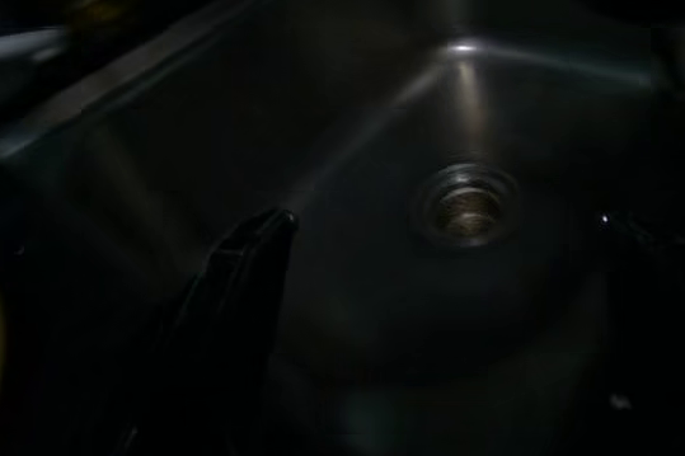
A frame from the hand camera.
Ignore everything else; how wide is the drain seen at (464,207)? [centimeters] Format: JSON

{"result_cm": 10.4}

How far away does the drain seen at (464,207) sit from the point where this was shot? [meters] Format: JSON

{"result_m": 0.521}

